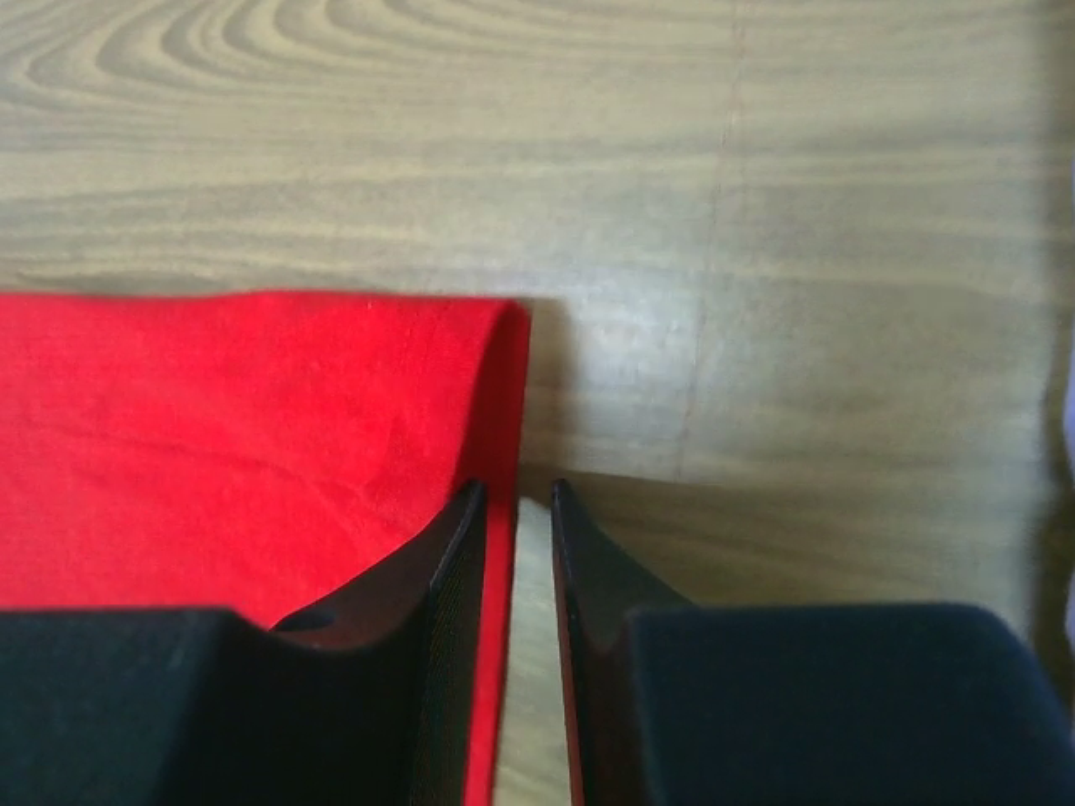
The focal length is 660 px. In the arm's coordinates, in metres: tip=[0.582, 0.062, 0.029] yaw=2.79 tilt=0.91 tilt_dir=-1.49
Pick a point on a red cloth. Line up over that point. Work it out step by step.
Red cloth: at (237, 449)
Where the gripper would land: (533, 487)
Gap right in the image ≈ -0.104 m
Gap up in the image ≈ 0.003 m
Image right, in the arm's axes = (cos(yaw), sin(yaw)) = (cos(2.79), sin(2.79)) = (-0.939, 0.344)
Image up, in the arm's axes = (-sin(yaw), cos(yaw)) = (-0.344, -0.939)
Move = gap right * image right + gap up * image up = -0.104 * (-0.939, 0.344) + 0.003 * (-0.344, -0.939) = (0.097, -0.039) m
Goal = tip + move = (0.582, 0.062) + (0.097, -0.039) = (0.679, 0.023) m
Length of the move = sqrt(0.097^2 + (-0.039)^2) = 0.105 m
Lined up already (within 0.02 m)? 0.105 >= 0.02, so no
